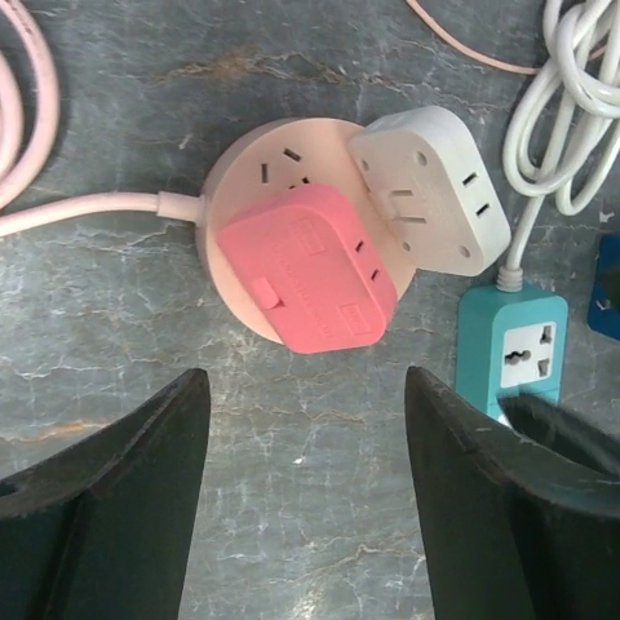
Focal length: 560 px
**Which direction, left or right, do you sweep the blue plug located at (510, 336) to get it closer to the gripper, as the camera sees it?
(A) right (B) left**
(B) left

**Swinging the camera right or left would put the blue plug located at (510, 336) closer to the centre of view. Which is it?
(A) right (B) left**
(A) right

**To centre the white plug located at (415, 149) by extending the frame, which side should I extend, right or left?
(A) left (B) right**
(B) right

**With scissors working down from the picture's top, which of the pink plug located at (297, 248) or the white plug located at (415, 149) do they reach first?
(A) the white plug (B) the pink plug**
(A) the white plug

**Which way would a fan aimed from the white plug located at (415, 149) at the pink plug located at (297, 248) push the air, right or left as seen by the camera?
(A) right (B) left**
(B) left

